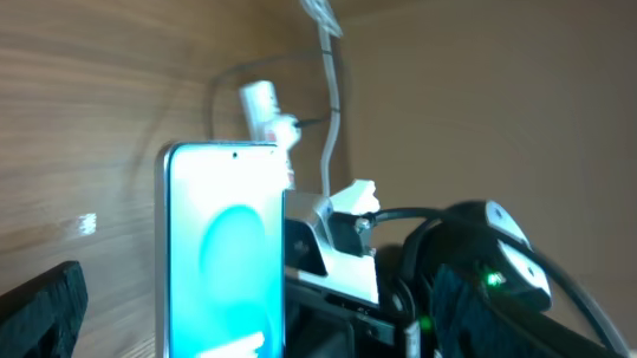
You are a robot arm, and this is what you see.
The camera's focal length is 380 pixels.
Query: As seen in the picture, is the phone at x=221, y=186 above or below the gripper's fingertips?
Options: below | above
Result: above
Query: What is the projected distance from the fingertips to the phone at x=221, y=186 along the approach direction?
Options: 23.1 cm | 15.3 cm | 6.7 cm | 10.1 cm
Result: 6.7 cm
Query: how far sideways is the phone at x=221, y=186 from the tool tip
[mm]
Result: left: 18 mm
